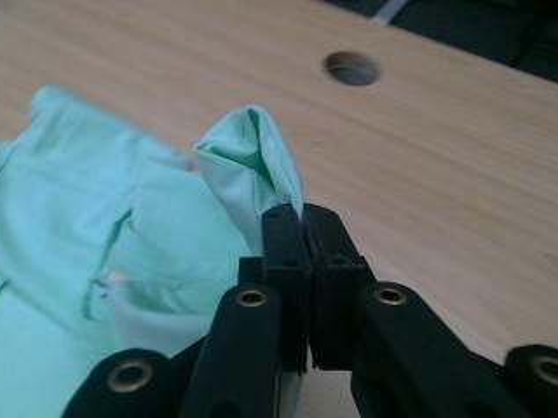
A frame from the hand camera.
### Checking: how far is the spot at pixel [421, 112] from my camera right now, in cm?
29.9

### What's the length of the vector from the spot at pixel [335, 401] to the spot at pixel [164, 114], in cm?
21.2

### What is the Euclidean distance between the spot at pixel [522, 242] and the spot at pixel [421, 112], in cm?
12.0

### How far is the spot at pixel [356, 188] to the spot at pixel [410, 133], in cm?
7.3

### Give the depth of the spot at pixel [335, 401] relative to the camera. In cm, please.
17.7

